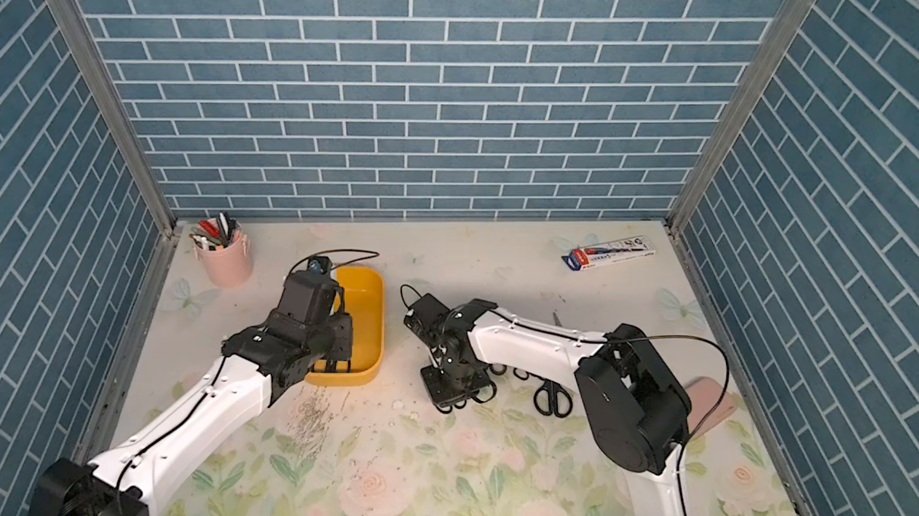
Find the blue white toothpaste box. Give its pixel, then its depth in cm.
(616, 250), 116.8 cm
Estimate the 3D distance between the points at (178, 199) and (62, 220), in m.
0.35
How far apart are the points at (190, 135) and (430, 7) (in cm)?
54.1
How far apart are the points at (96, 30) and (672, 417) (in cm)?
105.2
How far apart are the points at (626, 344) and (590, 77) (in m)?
0.63
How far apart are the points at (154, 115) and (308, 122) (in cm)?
30.0
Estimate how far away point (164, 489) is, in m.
0.46
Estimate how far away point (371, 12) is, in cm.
90.2
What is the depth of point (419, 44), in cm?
94.5
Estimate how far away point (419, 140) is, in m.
1.10
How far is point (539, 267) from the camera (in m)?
1.16
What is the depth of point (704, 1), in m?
0.89
